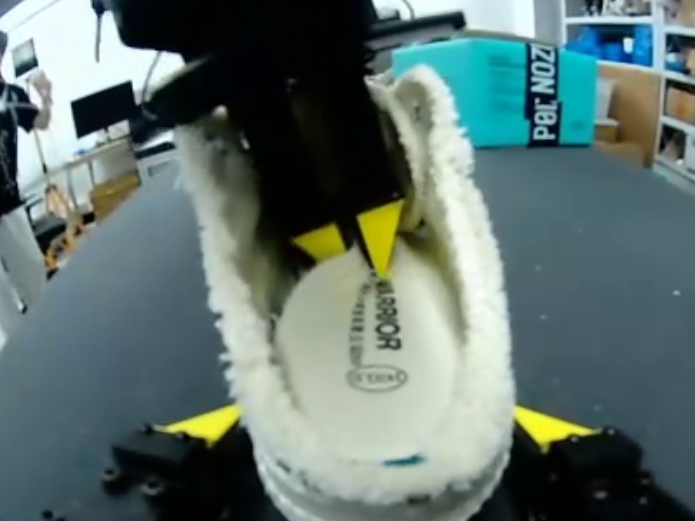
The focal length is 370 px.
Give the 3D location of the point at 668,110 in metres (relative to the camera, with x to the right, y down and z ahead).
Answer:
(2.278, -1.128, 1.703)

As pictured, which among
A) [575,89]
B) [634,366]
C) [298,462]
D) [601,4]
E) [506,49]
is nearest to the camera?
[298,462]

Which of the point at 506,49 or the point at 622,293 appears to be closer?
the point at 622,293

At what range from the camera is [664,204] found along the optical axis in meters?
0.257

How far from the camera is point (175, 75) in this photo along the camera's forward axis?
10.4 cm

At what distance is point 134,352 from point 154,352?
0.013m

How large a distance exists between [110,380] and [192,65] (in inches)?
5.64

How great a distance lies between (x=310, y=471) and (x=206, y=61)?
12.0 centimetres

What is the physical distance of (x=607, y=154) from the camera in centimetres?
42.5

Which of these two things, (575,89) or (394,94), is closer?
(394,94)

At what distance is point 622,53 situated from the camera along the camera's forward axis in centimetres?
201.2

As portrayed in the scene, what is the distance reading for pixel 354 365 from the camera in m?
0.108

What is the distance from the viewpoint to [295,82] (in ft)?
0.389

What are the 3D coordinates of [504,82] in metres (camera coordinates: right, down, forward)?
(0.195, -0.229, 0.395)

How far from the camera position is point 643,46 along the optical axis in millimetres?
1749

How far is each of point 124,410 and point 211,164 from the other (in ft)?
0.358

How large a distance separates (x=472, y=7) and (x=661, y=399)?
3.889 m

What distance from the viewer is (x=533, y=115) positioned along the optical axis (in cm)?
42.2

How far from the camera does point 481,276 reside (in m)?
0.090

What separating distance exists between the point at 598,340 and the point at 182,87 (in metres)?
0.194

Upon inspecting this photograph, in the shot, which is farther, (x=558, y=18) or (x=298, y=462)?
(x=558, y=18)

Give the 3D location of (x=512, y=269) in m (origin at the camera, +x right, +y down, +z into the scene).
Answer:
(0.091, 0.004, 0.188)

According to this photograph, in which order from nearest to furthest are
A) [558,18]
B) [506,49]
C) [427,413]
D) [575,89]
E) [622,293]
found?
[427,413] < [622,293] < [506,49] < [575,89] < [558,18]
